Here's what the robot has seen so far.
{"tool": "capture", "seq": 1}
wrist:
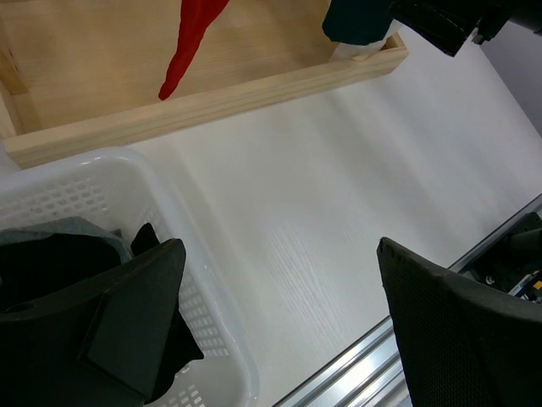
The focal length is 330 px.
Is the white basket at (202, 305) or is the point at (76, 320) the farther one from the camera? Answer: the white basket at (202, 305)
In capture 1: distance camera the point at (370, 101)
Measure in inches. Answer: The camera is 21.7 inches from the point at (370, 101).
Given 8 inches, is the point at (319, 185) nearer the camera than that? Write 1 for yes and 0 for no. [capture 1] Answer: 0
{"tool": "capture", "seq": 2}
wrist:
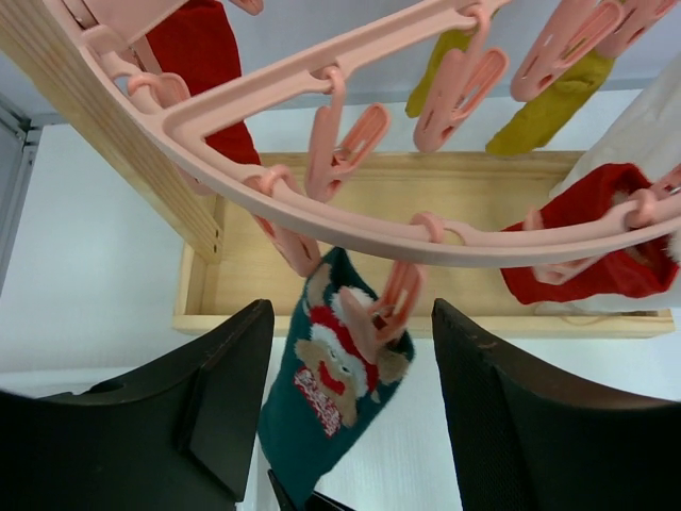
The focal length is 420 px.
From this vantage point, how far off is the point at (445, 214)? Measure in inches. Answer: Around 22.3 inches.
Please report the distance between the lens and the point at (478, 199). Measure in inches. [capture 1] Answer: About 22.1 inches.
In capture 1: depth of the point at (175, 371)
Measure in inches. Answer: 13.0 inches.
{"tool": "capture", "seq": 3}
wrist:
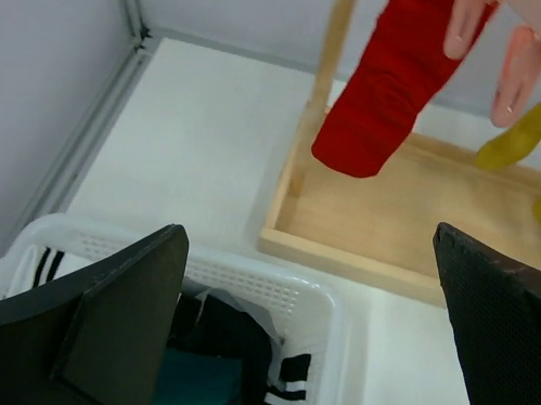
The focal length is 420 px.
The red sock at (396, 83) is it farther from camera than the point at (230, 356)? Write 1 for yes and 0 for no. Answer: 0
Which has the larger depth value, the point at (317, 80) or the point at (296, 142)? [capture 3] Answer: The point at (296, 142) is further away.
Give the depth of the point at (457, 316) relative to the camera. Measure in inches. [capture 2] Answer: The depth is 4.8 inches.
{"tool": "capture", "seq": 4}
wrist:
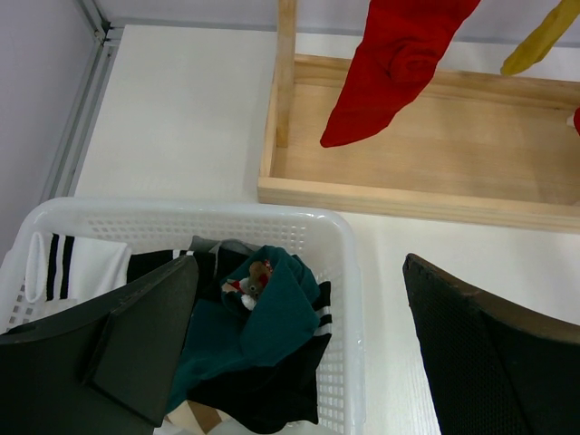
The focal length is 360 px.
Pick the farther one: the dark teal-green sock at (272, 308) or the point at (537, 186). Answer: The point at (537, 186).
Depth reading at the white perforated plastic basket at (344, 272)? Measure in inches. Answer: Its depth is about 14.1 inches.
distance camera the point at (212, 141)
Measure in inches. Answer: Somewhere near 21.0 inches.
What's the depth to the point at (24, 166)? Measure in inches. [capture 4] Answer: I'd say 19.7 inches.
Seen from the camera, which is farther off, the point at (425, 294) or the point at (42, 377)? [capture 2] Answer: The point at (425, 294) is farther.
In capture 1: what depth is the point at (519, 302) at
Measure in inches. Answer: That's 3.0 inches.
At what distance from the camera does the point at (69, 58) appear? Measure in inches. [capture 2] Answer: About 10.1 inches.
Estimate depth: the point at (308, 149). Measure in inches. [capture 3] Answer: Depth: 20.0 inches.
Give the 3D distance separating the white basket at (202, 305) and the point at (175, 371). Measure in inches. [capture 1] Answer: Looks like 3.7 inches.
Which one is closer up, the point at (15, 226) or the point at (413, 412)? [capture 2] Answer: the point at (413, 412)
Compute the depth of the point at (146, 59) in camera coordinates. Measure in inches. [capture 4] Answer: It's 23.4 inches away.
